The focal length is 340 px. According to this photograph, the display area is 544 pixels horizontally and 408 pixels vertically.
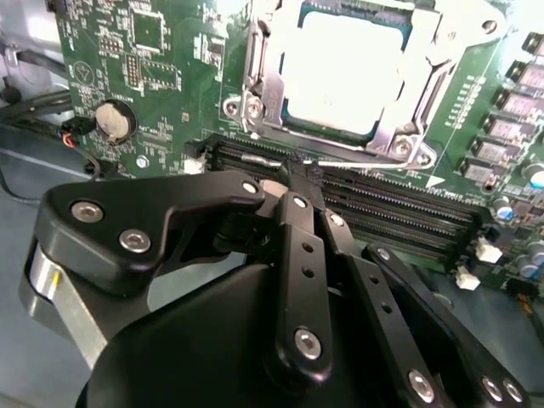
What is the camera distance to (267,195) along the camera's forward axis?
12.2 centimetres

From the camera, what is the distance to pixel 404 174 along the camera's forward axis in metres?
0.161

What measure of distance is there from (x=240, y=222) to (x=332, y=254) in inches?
1.23

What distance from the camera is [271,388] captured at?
6.0 centimetres

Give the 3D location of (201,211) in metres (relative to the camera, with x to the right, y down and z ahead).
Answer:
(-0.019, 0.003, 0.095)

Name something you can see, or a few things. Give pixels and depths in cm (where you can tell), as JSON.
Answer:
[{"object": "thin wire lever", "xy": [365, 163]}, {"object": "chip", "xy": [339, 67], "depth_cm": 13.5}, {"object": "green board", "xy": [118, 84], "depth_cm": 17.6}]

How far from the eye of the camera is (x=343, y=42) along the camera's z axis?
0.130 meters

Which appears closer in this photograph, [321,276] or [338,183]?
[321,276]

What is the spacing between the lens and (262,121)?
0.159 meters

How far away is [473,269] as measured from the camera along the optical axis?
16.1 centimetres

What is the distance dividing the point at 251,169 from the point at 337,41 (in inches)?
2.92

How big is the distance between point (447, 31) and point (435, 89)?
2.1cm

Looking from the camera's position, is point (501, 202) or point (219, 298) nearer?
point (219, 298)

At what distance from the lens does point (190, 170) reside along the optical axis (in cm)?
17.1

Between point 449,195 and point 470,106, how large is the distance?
0.143ft

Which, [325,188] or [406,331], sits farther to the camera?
[325,188]

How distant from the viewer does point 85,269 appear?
6.9 centimetres

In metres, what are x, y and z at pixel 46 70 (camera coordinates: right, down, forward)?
(-0.137, -0.080, 0.204)
